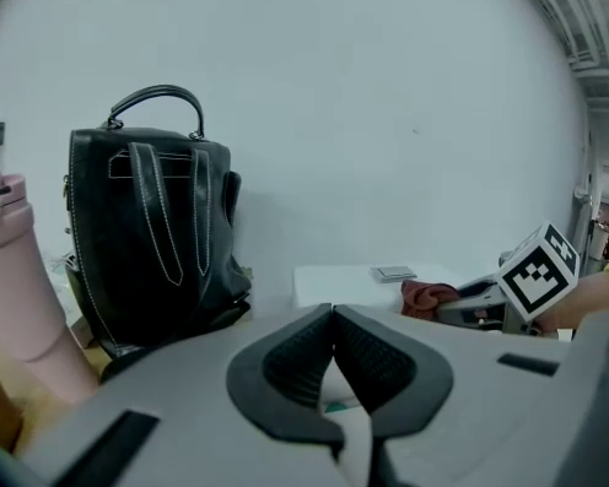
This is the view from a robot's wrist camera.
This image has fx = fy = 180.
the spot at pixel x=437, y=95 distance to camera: 330 mm
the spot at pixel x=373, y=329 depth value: 78 mm
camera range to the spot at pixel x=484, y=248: 540 mm
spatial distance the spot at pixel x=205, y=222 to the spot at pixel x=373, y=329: 231 mm
